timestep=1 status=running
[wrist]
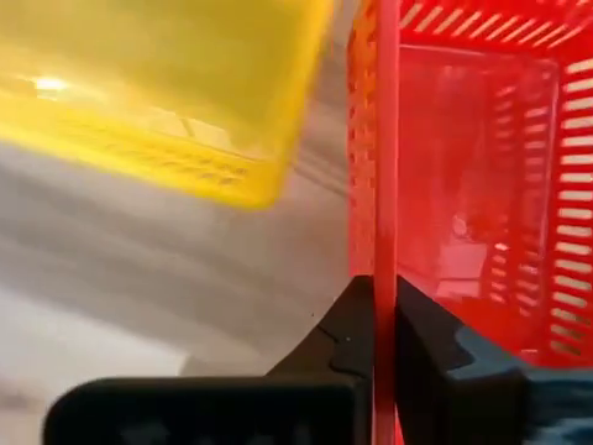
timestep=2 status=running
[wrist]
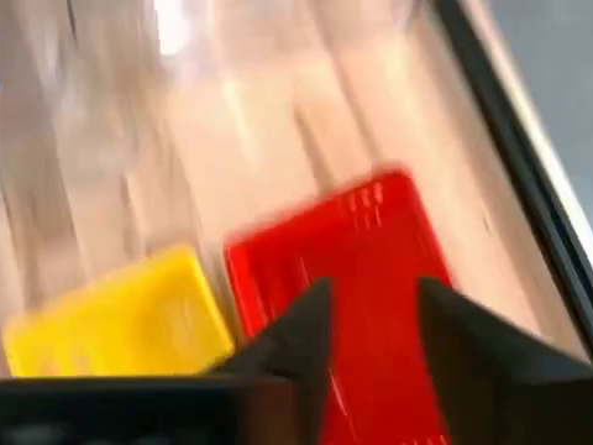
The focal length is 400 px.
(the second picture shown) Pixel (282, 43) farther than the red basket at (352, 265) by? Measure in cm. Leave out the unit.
6.1
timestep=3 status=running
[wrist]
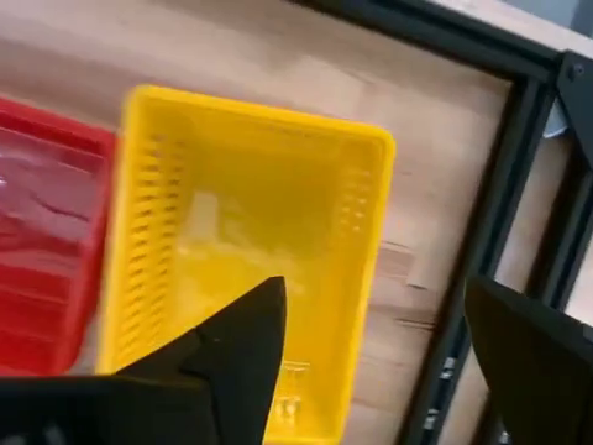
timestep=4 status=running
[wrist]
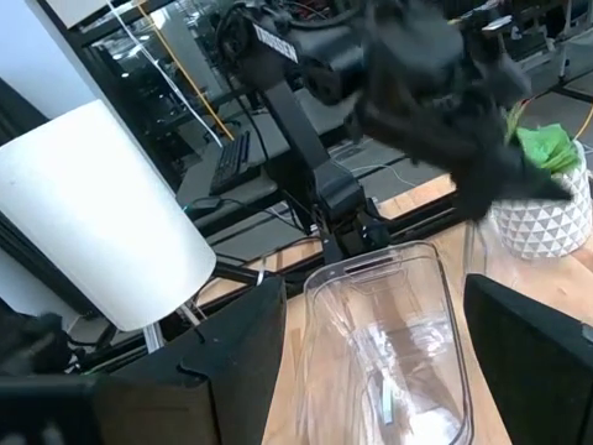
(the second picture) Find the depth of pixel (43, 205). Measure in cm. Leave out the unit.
32.3
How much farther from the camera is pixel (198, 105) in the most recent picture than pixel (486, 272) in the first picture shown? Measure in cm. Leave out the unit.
348.0
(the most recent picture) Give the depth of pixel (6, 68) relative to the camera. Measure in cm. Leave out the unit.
307.4
